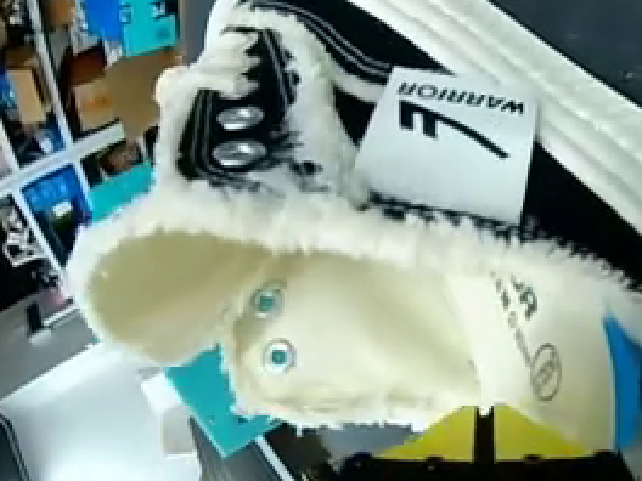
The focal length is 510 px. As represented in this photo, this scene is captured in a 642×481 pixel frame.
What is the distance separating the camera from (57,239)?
3.422 m

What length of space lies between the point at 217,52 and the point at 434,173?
0.089m

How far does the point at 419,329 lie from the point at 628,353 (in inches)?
2.77

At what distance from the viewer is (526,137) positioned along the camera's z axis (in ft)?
0.319

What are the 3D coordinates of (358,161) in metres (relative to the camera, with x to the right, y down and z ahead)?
(0.008, -0.016, 0.104)

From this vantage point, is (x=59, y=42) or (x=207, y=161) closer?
(x=207, y=161)

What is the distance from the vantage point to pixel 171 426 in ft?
11.010

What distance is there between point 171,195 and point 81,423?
4.116m

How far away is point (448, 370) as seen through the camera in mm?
141

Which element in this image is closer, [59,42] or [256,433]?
[256,433]

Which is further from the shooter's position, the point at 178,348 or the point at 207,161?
the point at 178,348

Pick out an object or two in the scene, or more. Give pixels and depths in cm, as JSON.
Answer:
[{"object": "insole", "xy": [618, 377], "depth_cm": 8.3}]

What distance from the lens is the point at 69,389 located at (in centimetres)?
365.4

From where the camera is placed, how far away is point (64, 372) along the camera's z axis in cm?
372.8

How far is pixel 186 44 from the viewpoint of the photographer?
509mm

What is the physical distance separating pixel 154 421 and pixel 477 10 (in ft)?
12.607

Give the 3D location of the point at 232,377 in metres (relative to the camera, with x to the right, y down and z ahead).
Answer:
(-0.030, 0.043, 0.158)

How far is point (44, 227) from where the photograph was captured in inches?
127.59
